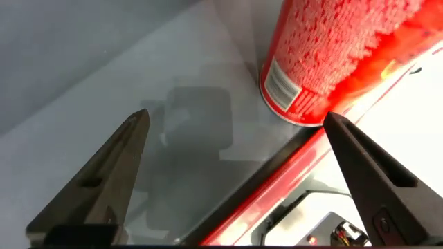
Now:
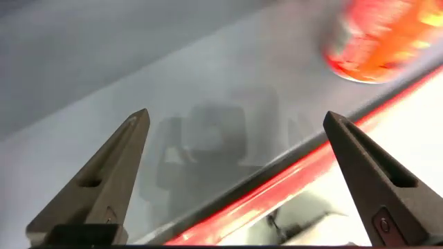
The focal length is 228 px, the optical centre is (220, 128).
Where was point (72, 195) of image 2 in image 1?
on the gripper
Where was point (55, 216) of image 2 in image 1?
on the gripper
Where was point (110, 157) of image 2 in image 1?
on the gripper
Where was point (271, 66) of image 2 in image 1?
[206, 81]
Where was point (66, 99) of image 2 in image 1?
out of view
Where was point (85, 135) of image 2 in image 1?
out of view
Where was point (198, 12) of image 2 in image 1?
[110, 21]
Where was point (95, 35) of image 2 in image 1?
out of view
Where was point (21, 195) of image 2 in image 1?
out of view
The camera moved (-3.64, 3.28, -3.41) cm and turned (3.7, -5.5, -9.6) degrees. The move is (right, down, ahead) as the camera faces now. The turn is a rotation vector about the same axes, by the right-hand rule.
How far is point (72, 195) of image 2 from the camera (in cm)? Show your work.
In image 1: it moves with the camera, so can't triangulate
Depth ≈ 7.4 cm
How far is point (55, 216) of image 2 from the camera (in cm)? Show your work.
In image 1: it moves with the camera, so can't triangulate
Depth ≈ 6.7 cm
